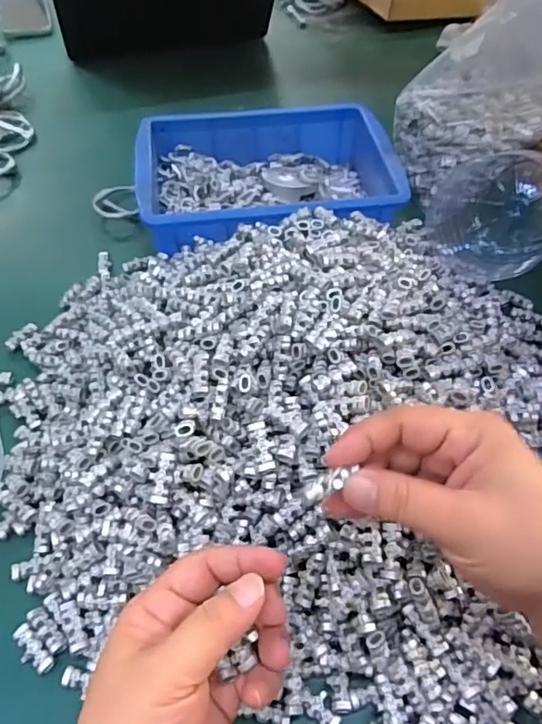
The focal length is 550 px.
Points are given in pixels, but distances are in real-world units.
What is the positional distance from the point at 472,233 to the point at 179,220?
0.290m

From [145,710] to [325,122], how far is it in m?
0.566

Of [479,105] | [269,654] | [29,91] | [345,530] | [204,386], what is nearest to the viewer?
[269,654]

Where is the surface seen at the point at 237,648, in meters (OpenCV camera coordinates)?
(-0.016, 0.132, 0.255)

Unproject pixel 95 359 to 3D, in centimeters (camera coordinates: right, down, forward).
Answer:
(-13.1, -0.2, 41.2)

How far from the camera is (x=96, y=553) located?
0.336 metres

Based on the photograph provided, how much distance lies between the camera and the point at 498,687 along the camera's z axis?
1.008ft

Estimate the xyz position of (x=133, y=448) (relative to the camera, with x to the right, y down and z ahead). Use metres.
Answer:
(-0.087, 0.055, 0.351)

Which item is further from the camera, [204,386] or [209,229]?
[209,229]

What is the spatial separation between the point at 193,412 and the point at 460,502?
0.175m

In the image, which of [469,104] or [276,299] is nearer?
[276,299]

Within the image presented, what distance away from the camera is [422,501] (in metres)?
0.233

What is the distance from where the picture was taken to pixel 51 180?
639 mm

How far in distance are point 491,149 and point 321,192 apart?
0.569 feet

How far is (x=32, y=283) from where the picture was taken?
0.556 metres

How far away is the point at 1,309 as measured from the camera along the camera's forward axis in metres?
0.527

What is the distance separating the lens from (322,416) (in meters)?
0.329

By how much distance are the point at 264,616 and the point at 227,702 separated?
0.044 metres

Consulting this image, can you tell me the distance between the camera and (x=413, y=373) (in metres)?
0.356

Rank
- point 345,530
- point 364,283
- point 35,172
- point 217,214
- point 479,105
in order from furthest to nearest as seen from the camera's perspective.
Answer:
point 35,172, point 479,105, point 217,214, point 364,283, point 345,530

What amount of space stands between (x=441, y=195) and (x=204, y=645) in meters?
0.491

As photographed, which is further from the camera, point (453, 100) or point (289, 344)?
point (453, 100)

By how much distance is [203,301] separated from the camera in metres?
0.404
